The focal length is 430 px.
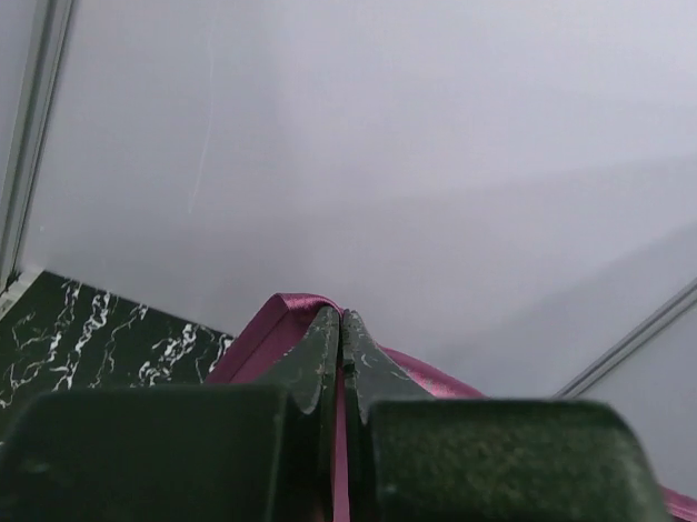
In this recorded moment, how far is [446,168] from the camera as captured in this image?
70.1 cm

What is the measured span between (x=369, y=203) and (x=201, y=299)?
0.370 metres

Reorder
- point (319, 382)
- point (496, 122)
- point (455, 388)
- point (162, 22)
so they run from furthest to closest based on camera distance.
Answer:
1. point (496, 122)
2. point (162, 22)
3. point (455, 388)
4. point (319, 382)

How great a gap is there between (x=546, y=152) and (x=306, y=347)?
0.704m

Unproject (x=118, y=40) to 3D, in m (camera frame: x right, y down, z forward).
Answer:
(-0.302, -0.290, 0.565)

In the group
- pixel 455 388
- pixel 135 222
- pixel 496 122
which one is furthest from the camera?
pixel 135 222

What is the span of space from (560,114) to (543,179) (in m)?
0.107

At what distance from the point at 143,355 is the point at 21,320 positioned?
18.7cm

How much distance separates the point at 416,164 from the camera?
0.693m

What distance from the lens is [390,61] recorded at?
23.68 inches

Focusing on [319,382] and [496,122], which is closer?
[319,382]

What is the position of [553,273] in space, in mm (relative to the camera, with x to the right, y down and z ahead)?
(401, 25, 845)

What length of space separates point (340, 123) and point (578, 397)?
85.9cm

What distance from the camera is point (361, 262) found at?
79.8cm

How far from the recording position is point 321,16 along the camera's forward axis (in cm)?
56.4

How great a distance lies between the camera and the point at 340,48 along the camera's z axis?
1.930 ft

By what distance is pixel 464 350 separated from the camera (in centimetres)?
95.4

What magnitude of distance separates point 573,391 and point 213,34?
1057mm

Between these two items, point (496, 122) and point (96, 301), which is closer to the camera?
point (496, 122)

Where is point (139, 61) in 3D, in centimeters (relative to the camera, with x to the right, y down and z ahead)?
(-28.2, -27.0, 58.2)

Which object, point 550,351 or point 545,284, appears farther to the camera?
point 550,351

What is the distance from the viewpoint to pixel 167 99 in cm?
61.2

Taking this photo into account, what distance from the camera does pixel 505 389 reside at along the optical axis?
1047mm
